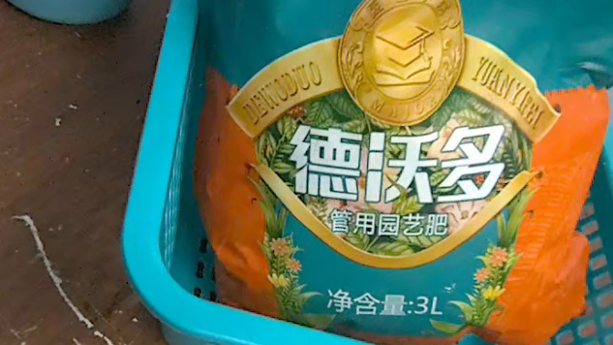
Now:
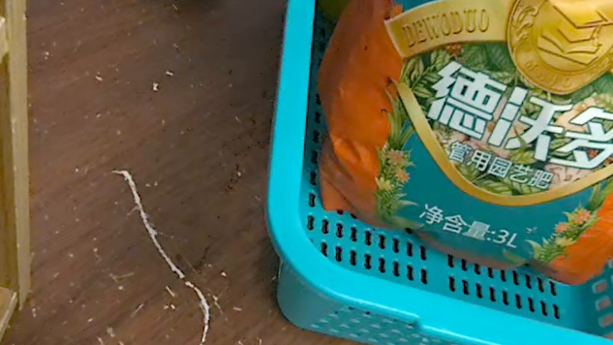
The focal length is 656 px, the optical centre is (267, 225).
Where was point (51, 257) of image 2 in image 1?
out of view
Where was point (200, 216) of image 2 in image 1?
[109, 259]
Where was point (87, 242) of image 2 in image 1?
out of view
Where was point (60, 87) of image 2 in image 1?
out of view
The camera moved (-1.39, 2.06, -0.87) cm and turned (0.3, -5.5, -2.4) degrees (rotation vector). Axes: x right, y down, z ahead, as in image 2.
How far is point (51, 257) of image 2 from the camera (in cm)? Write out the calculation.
In image 1: out of view, so can't triangulate
Estimated depth ≈ 32.4 cm
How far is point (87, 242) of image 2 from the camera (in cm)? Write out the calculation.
In image 1: out of view, so can't triangulate
Estimated depth ≈ 33.4 cm
